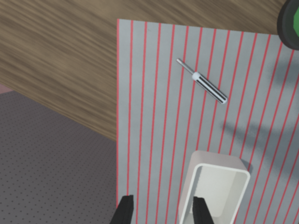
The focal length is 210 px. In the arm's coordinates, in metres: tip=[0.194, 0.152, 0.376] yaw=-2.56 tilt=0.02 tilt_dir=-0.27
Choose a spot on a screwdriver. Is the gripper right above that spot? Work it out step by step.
Screwdriver: pixel (205, 84)
Where the gripper would land: (168, 98)
Gap right in the picture ≈ 0.062 m
Gap up in the picture ≈ 0.030 m
Picture right, in the arm's axes = (cos(yaw), sin(yaw)) = (cos(-2.56), sin(-2.56)) = (-0.836, -0.549)
Picture up, in the arm's axes = (-sin(yaw), cos(yaw)) = (0.549, -0.836)
Move = gap right * picture right + gap up * picture up = 0.062 * (-0.836, -0.549) + 0.030 * (0.549, -0.836) = (-0.035, -0.059) m
Goal = tip + move = (0.194, 0.152) + (-0.035, -0.059) = (0.159, 0.093) m
Distance to move = sqrt((-0.035)^2 + (-0.059)^2) = 0.069 m
Lined up (within 0.02 m)? 0.069 >= 0.02, so no
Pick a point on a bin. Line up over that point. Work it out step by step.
Bin: pixel (213, 189)
Where the gripper would land: (168, 98)
Gap right in the picture ≈ 0.102 m
Gap up in the picture ≈ -0.192 m
Picture right, in the arm's axes = (cos(yaw), sin(yaw)) = (cos(-2.56), sin(-2.56)) = (-0.836, -0.549)
Picture up, in the arm's axes = (-sin(yaw), cos(yaw)) = (0.549, -0.836)
Move = gap right * picture right + gap up * picture up = 0.102 * (-0.836, -0.549) + (-0.192) * (0.549, -0.836) = (-0.191, 0.105) m
Goal = tip + move = (0.194, 0.152) + (-0.191, 0.105) = (0.003, 0.257) m
Distance to move = sqrt((-0.191)^2 + 0.105^2) = 0.218 m
Lined up before the move (within 0.02 m)? 0.218 >= 0.02, so no
